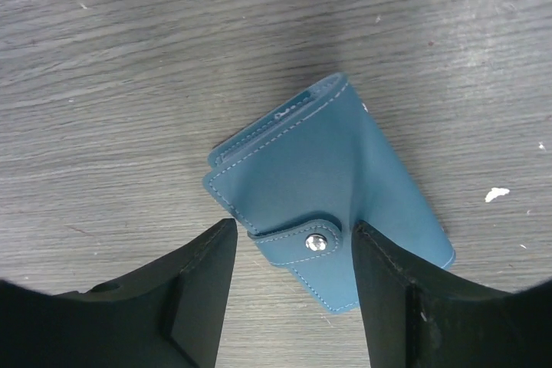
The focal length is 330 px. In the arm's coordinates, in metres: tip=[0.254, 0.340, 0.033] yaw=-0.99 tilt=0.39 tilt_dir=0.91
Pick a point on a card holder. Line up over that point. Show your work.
Card holder: pixel (308, 175)
Going straight down, the gripper lands at: (292, 228)
Gap right in the image ≈ 0.008 m
Gap up in the image ≈ 0.028 m
Image right, in the arm's axes = (cos(yaw), sin(yaw)) = (cos(-0.99), sin(-0.99)) = (0.549, -0.836)
Image up, in the arm's axes = (-sin(yaw), cos(yaw)) = (0.836, 0.549)
Move = gap right · image right + gap up · image up = 0.008 · (0.549, -0.836) + 0.028 · (0.836, 0.549) = (0.028, 0.009) m
New position = tip + move = (0.254, 0.340) + (0.028, 0.009) = (0.282, 0.349) m
Length of the move = √(0.028² + 0.009²) = 0.029 m
Lined up before the move (within 0.02 m)? 0.029 ≥ 0.02, so no
